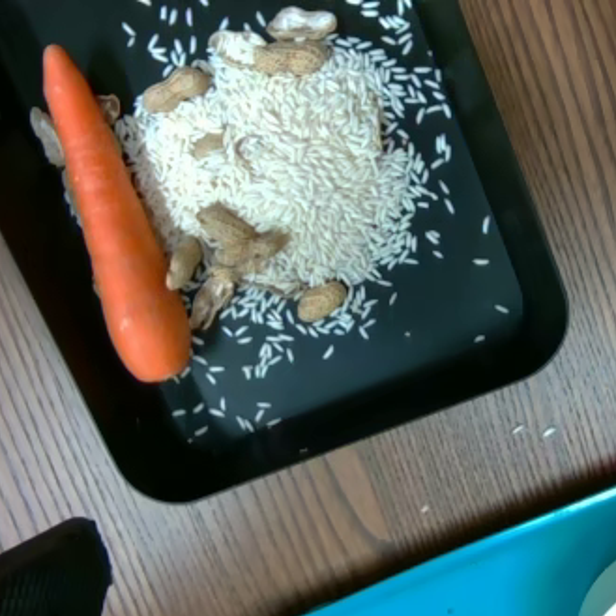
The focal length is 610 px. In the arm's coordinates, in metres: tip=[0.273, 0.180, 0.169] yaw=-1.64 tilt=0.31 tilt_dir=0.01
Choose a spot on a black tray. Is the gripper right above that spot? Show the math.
Black tray: at (405, 373)
Spot straight below the gripper: (404, 356)
Gap right in the image ≈ 0.001 m
Gap up in the image ≈ -0.008 m
Image right, in the arm's axes = (cos(yaw), sin(yaw)) = (cos(-1.64), sin(-1.64)) = (-0.069, -0.998)
Image up, in the arm's axes = (-sin(yaw), cos(yaw)) = (0.998, -0.069)
Move = gap right * image right + gap up * image up = 0.001 * (-0.069, -0.998) + (-0.008) * (0.998, -0.069) = (-0.008, 0.000) m
New position = tip + move = (0.273, 0.180) + (-0.008, 0.000) = (0.265, 0.180) m
Distance to move = sqrt((-0.008)^2 + 0.000^2) = 0.008 m
Lined up (within 0.02 m)? 0.008 < 0.02, so yes
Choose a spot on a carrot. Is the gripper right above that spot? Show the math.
Carrot: at (143, 308)
Spot straight below the gripper: (404, 356)
Gap right in the image ≈ -0.103 m
Gap up in the image ≈ 0.023 m
Image right, in the arm's axes = (cos(yaw), sin(yaw)) = (cos(-1.64), sin(-1.64)) = (-0.069, -0.998)
Image up, in the arm's axes = (-sin(yaw), cos(yaw)) = (0.998, -0.069)
Move = gap right * image right + gap up * image up = -0.103 * (-0.069, -0.998) + 0.023 * (0.998, -0.069) = (0.030, 0.101) m
New position = tip + move = (0.273, 0.180) + (0.030, 0.101) = (0.303, 0.281) m
Distance to move = sqrt(0.030^2 + 0.101^2) = 0.105 m
Lined up (within 0.02 m)? 0.105 >= 0.02, so no
